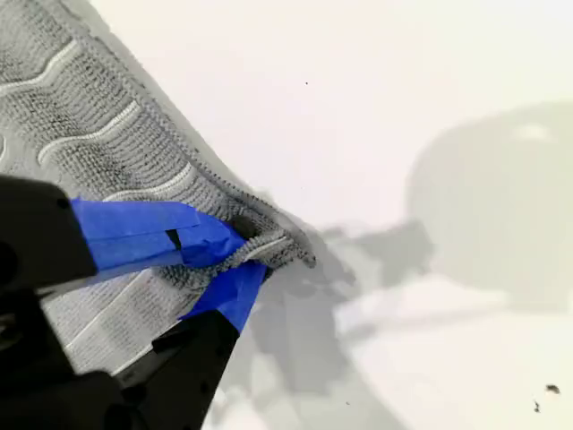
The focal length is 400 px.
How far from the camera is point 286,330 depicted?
16.3 centimetres

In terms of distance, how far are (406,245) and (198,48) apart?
0.091 metres

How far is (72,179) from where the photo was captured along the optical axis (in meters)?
0.158

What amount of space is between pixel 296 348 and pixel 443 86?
11.2cm

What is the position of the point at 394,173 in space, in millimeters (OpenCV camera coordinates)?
(32, -13, 123)

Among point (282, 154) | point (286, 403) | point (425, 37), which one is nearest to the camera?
point (425, 37)

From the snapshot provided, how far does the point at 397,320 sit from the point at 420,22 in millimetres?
95

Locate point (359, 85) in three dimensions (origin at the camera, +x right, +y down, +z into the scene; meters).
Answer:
(0.020, -0.037, 0.117)

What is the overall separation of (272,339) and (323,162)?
0.080 meters

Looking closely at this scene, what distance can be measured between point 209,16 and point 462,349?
0.136m

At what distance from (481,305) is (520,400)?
0.133 feet

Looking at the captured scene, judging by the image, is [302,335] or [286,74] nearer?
[286,74]

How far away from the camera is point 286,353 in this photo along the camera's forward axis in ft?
0.551

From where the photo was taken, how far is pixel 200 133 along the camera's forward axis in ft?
0.459

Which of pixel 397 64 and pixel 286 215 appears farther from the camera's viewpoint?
pixel 286 215

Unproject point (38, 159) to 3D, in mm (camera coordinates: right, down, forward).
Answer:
(-99, -22, 160)

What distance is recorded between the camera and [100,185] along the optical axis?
0.511ft

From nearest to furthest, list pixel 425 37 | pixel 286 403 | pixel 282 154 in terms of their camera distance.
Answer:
1. pixel 425 37
2. pixel 282 154
3. pixel 286 403

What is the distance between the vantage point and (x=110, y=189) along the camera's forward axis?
155 mm

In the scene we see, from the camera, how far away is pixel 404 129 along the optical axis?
117 millimetres

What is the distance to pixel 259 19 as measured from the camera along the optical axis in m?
0.118

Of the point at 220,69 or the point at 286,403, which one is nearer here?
the point at 220,69

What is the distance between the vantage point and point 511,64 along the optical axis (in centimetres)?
10.2
